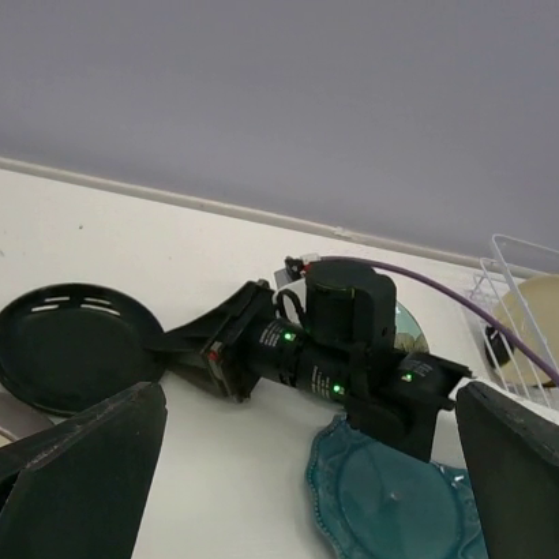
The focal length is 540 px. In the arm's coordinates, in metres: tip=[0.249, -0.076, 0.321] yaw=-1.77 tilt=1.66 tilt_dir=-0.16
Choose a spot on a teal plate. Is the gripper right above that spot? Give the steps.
Teal plate: at (398, 517)
Spot straight below the gripper: below the picture
Offset right in the picture ≈ 0.199 m
Offset up in the picture ≈ 0.137 m
Picture right, in the arm's axes = (cos(yaw), sin(yaw)) = (cos(-1.77), sin(-1.77)) = (-0.198, -0.980)
Picture up, in the arm's axes = (-sin(yaw), cos(yaw)) = (0.980, -0.198)
Move = offset right * picture right + offset up * picture up = 0.199 * (-0.198, -0.980) + 0.137 * (0.980, -0.198) = (0.095, -0.222) m
Goal = tip + move = (0.249, -0.076) + (0.095, -0.222) = (0.344, -0.298) m
Length of the move = sqrt(0.095^2 + (-0.222)^2) = 0.241 m
Lined up (within 0.02 m)? 0.241 >= 0.02, so no
